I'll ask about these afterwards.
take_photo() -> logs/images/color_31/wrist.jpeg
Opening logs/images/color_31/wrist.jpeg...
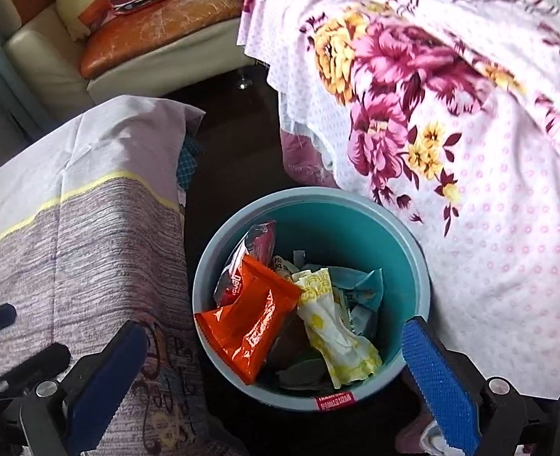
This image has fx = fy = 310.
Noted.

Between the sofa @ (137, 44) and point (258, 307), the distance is 41.0 inches.
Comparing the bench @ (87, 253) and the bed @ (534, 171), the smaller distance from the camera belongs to the bed.
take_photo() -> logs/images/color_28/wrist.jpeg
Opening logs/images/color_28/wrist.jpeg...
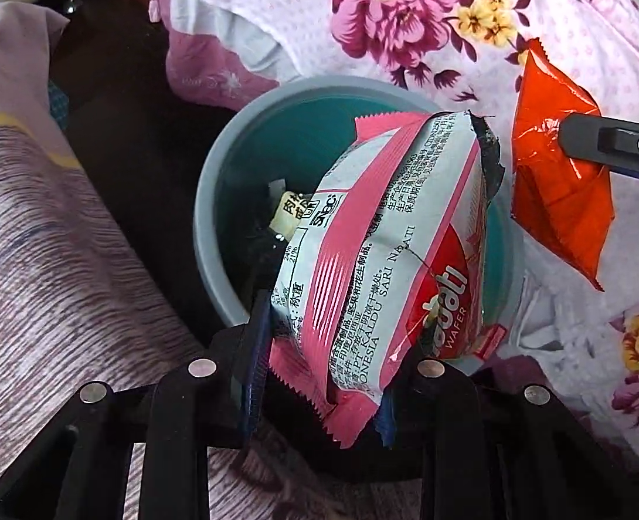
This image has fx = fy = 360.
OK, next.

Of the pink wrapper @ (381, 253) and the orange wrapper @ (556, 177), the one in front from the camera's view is the pink wrapper.
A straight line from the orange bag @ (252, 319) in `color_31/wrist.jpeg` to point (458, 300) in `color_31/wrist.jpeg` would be 7.2 inches long.
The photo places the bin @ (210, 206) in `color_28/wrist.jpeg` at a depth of 7.6 inches.
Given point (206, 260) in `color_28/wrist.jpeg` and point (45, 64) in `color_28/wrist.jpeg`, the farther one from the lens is point (45, 64) in `color_28/wrist.jpeg`.
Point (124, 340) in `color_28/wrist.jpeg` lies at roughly 5.0 inches from the camera.
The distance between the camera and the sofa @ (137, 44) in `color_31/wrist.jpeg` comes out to 34.1 inches.
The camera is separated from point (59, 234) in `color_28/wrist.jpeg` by 5.2 inches.
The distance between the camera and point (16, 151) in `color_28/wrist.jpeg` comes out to 5.3 inches.
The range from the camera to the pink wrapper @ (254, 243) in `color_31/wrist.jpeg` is 11.7 inches.
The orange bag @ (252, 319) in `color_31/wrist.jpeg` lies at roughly 10.4 inches from the camera.
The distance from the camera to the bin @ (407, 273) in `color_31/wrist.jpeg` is 12.1 inches.
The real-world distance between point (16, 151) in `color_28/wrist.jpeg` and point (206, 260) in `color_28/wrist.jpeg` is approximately 4.9 inches.
